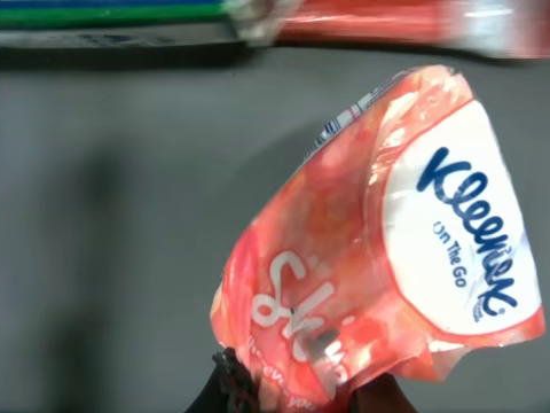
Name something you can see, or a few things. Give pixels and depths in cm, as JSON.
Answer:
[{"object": "pink-orange Kleenex pack", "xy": [397, 264], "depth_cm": 6.5}]

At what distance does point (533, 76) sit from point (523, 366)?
4.82 inches

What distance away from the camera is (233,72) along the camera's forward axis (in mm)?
118

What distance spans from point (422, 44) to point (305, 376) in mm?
105

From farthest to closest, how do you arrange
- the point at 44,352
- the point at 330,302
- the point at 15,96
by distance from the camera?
1. the point at 44,352
2. the point at 15,96
3. the point at 330,302

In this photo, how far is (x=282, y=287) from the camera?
0.230ft

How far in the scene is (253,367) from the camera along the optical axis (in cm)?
6.9

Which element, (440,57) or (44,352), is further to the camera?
(44,352)

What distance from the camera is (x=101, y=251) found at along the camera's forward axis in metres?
0.13

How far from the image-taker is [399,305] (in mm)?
66

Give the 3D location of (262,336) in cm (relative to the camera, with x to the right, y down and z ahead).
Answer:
(-0.2, 2.4, 7.0)

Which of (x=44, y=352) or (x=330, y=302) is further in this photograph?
(x=44, y=352)

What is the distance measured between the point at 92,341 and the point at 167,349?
0.088ft

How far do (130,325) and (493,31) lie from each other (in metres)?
0.16

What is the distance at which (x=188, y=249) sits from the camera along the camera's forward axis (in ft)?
0.44

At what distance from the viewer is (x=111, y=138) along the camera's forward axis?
12.2 cm

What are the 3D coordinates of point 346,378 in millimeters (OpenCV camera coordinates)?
(13, 32, 67)

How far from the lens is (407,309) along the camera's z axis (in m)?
0.07
